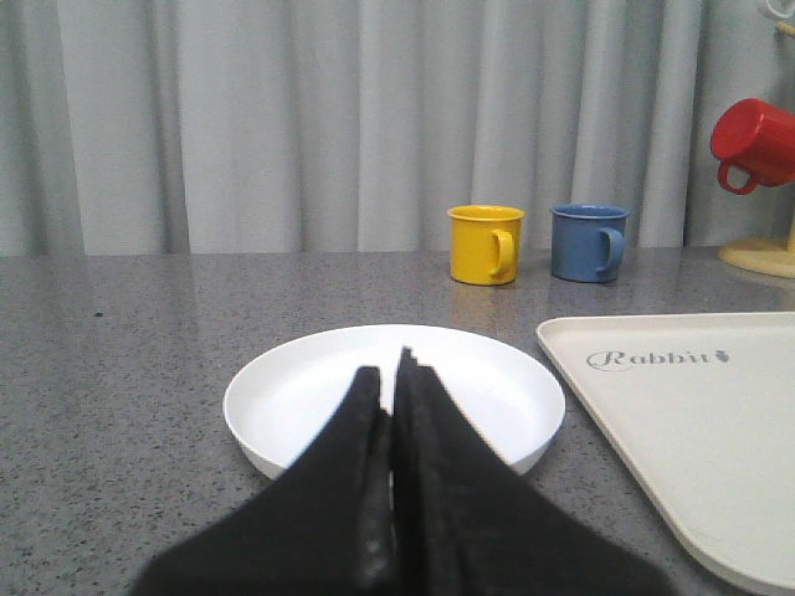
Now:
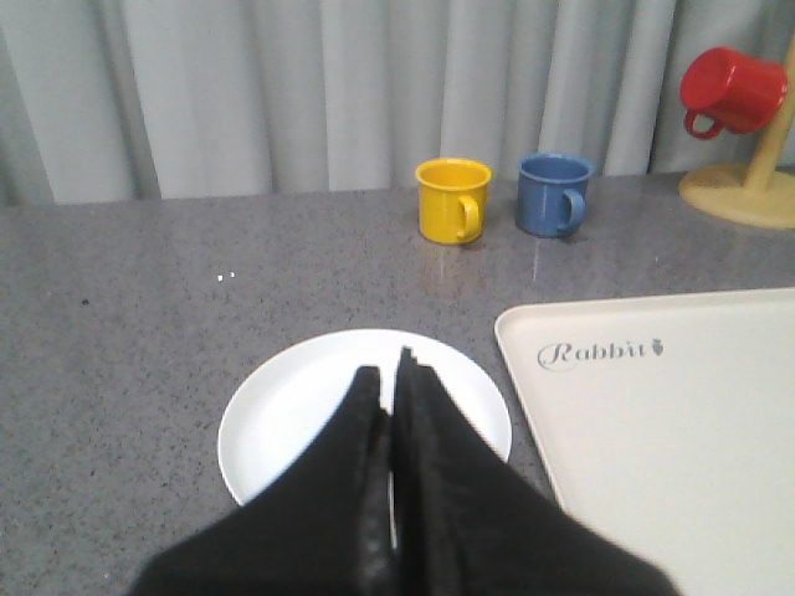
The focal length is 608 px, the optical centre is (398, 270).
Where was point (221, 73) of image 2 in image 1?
[262, 130]
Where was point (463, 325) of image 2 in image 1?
[502, 337]
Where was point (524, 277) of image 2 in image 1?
[564, 307]
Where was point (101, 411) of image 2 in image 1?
[97, 390]
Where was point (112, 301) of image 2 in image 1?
[127, 315]
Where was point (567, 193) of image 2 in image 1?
[604, 230]
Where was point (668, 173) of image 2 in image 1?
[706, 246]
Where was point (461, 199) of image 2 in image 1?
[494, 231]
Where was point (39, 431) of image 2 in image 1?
[25, 403]
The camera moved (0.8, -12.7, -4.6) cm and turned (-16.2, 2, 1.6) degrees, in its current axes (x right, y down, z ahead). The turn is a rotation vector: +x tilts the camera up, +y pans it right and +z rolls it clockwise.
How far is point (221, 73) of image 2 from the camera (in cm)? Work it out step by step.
Same point in image 1: (262, 130)
Lens distortion: small
With the camera's turn undone = (262, 130) rotated by (16.2, -2, -1.6) degrees = (215, -67)
Parallax in y = -67 - 73 = -140 px
Pixels from centre = -67 - 270 = -337 px
Depth = (focal length * move down - pixels from centre * move ahead) / parallax = (608 * (-12.7) - (-337) * (-4.6)) / (-140) = (-7721.6 - 1550.2) / (-140) = -9271.8 / (-140) = 66.2 cm
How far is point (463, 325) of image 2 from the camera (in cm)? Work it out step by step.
Same point in image 1: (502, 337)
Lens distortion: small
With the camera's turn undone = (502, 337) rotated by (16.2, -2, -1.6) degrees = (480, 161)
Parallax in y = 161 - 325 = -164 px
Pixels from centre = 161 - 270 = -109 px
Depth = (focal length * move down - pixels from centre * move ahead) / parallax = (608 * (-12.7) - (-109) * (-4.6)) / (-164) = (-7721.6 - 501.4) / (-164) = -8223 / (-164) = 50.1 cm
